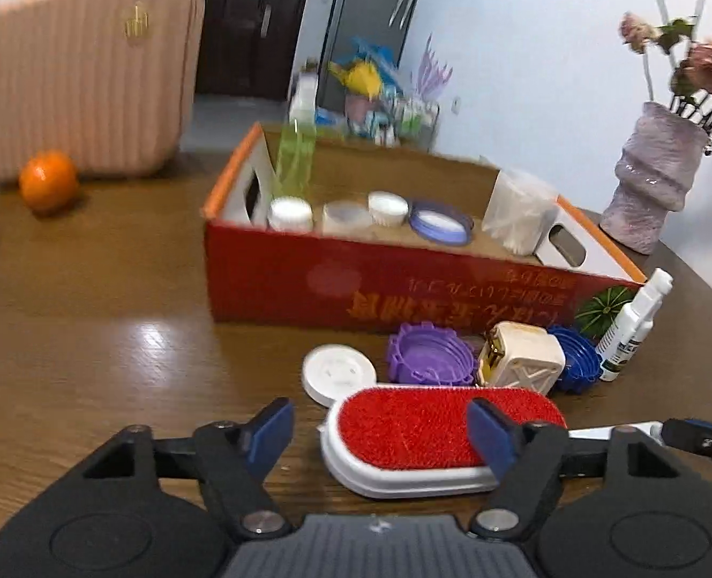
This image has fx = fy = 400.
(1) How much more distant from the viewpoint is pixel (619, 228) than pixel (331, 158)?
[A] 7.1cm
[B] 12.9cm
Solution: [B] 12.9cm
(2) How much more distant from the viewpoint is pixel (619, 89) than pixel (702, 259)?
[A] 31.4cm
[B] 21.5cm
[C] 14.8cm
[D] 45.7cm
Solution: [B] 21.5cm
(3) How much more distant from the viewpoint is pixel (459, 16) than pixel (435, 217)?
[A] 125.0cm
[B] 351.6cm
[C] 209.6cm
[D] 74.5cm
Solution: [A] 125.0cm
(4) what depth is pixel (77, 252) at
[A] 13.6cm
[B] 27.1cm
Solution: [B] 27.1cm
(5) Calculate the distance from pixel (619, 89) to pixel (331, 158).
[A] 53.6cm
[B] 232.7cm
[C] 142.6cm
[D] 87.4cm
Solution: [D] 87.4cm
